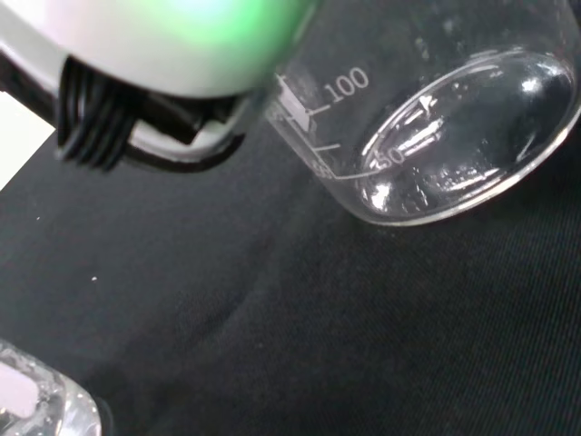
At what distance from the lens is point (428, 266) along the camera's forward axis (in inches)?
4.45

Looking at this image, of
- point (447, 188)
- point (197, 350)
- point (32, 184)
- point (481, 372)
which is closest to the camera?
point (481, 372)

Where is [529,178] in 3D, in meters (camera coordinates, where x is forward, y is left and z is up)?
(0.112, -0.047, 0.008)

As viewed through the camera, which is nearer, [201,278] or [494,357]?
[494,357]

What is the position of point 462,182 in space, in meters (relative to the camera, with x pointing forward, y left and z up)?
(0.122, -0.037, 0.008)

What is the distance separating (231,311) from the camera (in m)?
0.147

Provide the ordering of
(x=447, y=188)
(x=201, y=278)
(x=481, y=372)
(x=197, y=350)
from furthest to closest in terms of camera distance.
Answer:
(x=201, y=278)
(x=197, y=350)
(x=447, y=188)
(x=481, y=372)

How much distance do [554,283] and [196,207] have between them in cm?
14.0

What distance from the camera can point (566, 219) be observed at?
0.328 ft

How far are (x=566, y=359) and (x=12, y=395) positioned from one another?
11.4 cm

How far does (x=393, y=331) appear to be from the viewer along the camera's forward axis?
0.108 meters

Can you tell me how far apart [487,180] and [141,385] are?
0.102 meters

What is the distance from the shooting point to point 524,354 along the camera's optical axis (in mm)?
88

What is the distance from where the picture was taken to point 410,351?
0.334 feet

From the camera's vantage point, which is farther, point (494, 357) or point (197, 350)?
point (197, 350)

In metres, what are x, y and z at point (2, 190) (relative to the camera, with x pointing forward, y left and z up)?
(0.515, 0.268, 0.026)

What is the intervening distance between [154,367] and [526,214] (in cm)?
10.2

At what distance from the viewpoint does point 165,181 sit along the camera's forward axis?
0.249 m

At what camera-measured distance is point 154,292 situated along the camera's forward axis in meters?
0.182

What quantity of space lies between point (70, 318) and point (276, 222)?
10.0cm

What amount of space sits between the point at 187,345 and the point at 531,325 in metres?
0.090

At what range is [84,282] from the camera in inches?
8.92

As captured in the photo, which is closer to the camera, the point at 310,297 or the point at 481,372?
the point at 481,372
